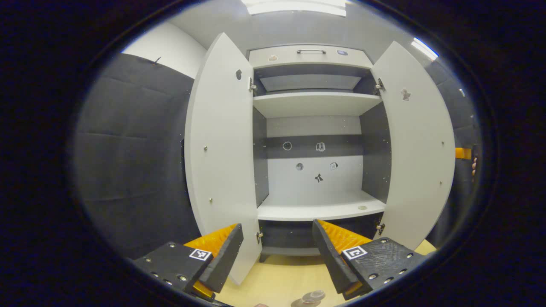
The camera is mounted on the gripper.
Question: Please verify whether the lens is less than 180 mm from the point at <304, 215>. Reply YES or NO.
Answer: NO.

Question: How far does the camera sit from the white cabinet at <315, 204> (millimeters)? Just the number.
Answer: 514

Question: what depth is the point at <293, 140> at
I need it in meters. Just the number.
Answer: 0.678

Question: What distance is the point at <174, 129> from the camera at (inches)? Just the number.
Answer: 32.5

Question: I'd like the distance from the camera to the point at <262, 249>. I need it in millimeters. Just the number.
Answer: 436

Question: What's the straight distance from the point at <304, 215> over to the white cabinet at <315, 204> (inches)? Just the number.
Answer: 4.8

